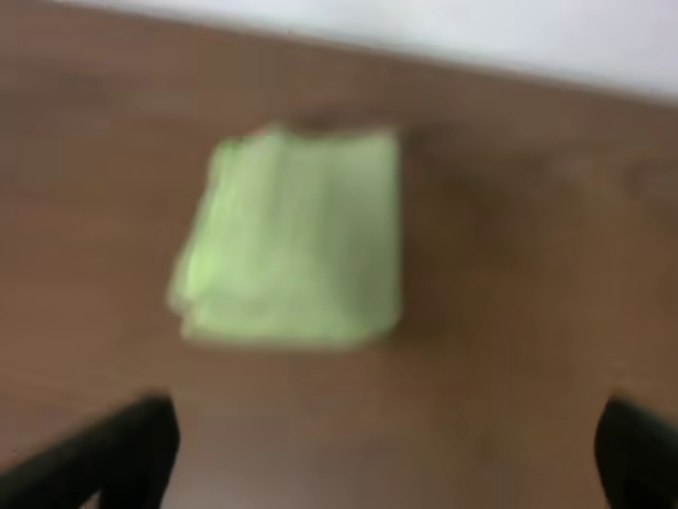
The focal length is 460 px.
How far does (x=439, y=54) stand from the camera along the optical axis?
0.450 metres

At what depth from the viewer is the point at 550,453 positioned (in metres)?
0.319

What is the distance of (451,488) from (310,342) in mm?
143

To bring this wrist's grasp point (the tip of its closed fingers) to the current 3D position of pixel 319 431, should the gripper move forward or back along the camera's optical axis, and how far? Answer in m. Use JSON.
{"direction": "forward", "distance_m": 0.229}

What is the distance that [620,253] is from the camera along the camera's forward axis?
0.376 metres

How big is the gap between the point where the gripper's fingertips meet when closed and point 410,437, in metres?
0.251

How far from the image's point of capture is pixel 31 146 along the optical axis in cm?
40.1

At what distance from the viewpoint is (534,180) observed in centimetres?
40.0

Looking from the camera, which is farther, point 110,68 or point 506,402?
point 110,68

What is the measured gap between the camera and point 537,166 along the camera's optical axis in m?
0.405

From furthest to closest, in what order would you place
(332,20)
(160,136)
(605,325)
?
1. (332,20)
2. (160,136)
3. (605,325)

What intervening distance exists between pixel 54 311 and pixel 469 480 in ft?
1.056

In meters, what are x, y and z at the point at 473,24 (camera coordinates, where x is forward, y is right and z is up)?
(0.438, 0.133, 0.226)

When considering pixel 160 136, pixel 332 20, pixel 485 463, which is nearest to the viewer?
pixel 485 463

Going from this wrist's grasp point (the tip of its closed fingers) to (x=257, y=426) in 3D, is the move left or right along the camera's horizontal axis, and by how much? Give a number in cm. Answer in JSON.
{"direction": "left", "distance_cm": 6.4}

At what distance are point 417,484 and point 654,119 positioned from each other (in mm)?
410

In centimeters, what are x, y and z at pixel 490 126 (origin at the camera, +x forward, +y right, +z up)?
(42.0, 14.3, 12.0)

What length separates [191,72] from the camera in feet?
1.417

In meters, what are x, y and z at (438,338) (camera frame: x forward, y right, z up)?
(0.348, 0.077, -0.065)

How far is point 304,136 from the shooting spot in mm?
410

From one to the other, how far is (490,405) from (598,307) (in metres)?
0.125

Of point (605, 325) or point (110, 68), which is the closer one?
point (605, 325)

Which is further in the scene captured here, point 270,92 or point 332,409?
point 270,92

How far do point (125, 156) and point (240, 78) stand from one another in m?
0.123

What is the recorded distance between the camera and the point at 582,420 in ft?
1.073

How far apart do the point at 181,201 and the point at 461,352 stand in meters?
0.254

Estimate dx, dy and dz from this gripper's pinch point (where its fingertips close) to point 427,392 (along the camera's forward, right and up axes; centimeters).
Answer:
(23.9, 5.8, -6.8)
